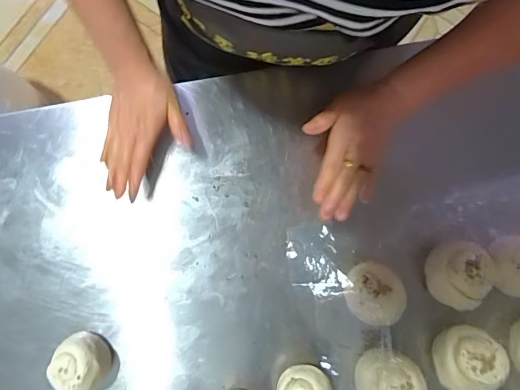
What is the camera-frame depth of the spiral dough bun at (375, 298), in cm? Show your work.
Edge pixels: (375, 261), (375, 328)
Actual size across the line of sight ≈ 7.6 cm
Size in pixels = 328 − 261 = 67 px
Focal length ≈ 390 px
Distance from the camera = focal length × actual size ÷ size in pixels = 390 × 7.6 ÷ 67 = 44.2 cm
